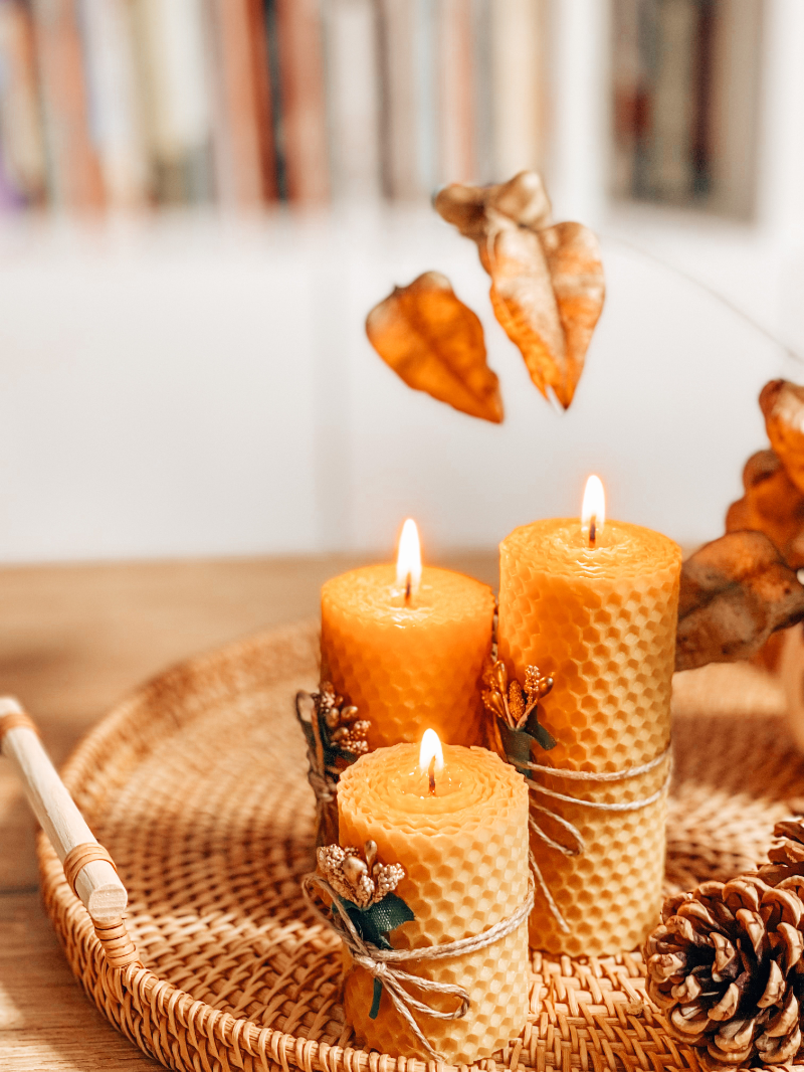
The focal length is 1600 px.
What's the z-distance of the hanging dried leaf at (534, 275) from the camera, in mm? approximately 487 mm
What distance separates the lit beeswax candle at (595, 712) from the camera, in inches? approximately 19.2 in
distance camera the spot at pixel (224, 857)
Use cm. approximately 57.8 cm
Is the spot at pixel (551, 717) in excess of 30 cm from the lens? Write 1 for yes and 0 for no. 1
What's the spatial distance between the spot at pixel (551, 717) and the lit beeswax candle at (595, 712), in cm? approximately 1.4 cm
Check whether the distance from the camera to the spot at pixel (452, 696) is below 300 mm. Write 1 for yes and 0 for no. 0
